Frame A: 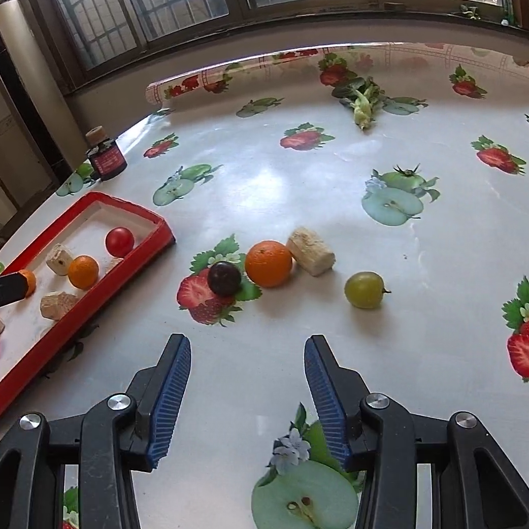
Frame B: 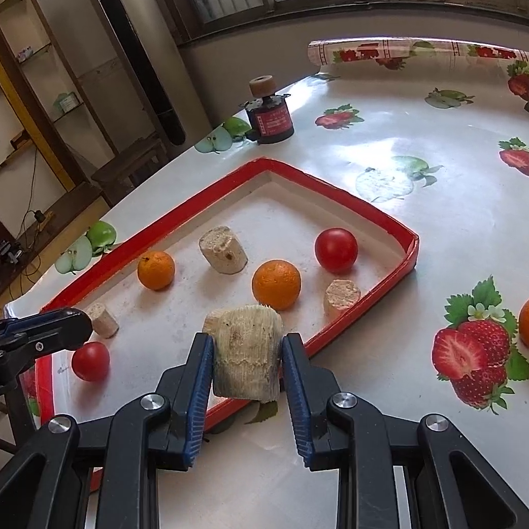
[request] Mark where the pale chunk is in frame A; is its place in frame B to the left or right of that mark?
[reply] left
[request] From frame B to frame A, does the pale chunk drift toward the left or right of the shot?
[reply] right
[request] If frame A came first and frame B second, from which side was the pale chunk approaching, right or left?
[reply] right
